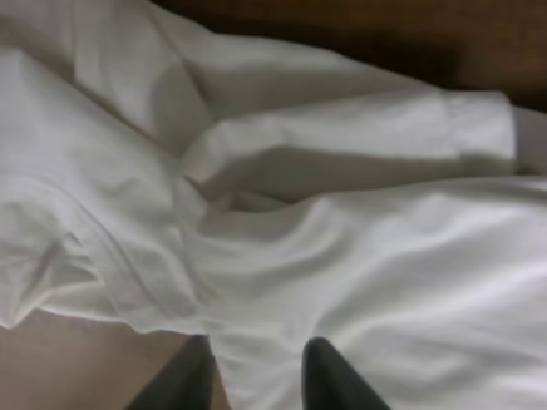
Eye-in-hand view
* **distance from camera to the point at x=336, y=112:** 160 millimetres.
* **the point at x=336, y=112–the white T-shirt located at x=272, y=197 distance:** 46 millimetres.
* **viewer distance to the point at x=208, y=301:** 185 millimetres.
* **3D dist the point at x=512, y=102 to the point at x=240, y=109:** 113 millimetres.
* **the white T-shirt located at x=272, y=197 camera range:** 181 millimetres.
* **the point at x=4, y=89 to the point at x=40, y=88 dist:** 18 millimetres.
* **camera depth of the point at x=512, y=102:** 168 millimetres.
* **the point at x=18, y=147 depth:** 192 millimetres.
